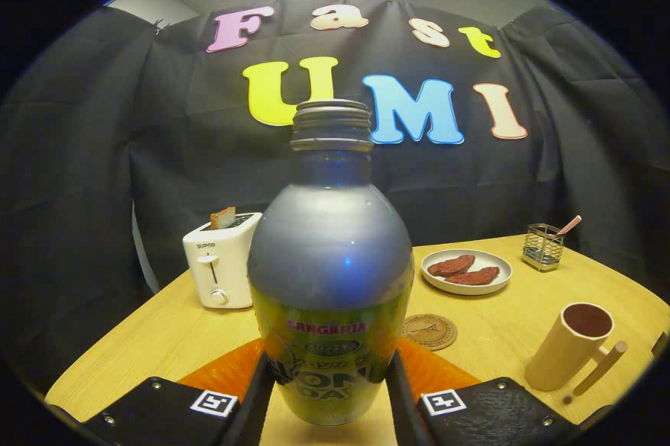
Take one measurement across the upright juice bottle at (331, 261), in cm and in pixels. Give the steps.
Real size ~ 5.9 cm
Endpoints: (250, 247), (413, 277)
Apparent size = sqrt((413 - 250)**2 + (277 - 247)**2) = 166 px
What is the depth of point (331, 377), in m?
0.09
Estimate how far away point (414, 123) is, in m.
0.72
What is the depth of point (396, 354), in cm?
11.6
